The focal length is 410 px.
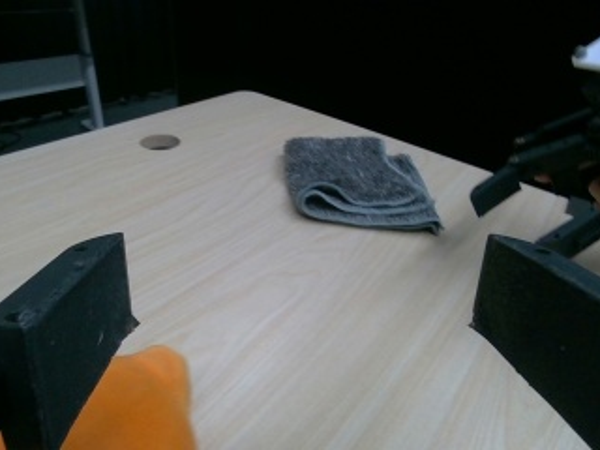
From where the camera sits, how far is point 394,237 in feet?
1.264

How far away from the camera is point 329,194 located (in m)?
0.396

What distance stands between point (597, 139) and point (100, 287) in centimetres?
33.3

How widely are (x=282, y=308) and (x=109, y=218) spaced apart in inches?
7.29

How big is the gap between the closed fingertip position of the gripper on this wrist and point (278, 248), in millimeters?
239

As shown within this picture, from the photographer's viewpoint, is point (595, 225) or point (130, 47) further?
point (130, 47)

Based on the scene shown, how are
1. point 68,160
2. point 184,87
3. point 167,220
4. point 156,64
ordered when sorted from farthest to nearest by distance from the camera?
point 156,64
point 184,87
point 68,160
point 167,220

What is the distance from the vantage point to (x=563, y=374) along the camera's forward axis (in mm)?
77

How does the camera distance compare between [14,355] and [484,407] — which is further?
[484,407]

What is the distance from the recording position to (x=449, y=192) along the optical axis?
18.47 inches

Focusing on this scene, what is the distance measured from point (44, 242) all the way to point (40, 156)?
0.171m

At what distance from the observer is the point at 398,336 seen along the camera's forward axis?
28.7cm

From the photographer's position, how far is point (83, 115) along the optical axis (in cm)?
213.6

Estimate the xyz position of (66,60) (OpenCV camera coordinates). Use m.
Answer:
(-1.087, -0.765, 1.802)

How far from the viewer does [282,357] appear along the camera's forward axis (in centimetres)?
26.2

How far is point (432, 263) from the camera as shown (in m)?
0.360

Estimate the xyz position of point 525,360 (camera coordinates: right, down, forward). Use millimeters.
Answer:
(45, 28, 86)

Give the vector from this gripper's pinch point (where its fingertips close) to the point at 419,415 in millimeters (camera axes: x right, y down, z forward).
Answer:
(69, 103, 127)

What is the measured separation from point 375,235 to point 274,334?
15.4 cm

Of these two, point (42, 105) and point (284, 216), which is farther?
point (42, 105)

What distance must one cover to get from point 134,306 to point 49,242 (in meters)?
0.110

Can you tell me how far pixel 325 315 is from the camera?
29.5cm

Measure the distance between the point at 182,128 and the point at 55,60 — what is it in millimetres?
1682

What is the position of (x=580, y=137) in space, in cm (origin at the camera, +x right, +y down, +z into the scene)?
(20.1, -6.3, 30.9)

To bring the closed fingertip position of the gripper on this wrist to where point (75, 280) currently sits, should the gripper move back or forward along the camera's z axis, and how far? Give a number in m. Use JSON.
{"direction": "back", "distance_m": 0.044}

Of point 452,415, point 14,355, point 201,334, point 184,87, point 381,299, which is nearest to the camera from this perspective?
point 14,355

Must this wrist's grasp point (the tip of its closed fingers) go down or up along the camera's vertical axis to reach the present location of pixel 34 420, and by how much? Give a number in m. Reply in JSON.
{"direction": "down", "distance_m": 0.023}
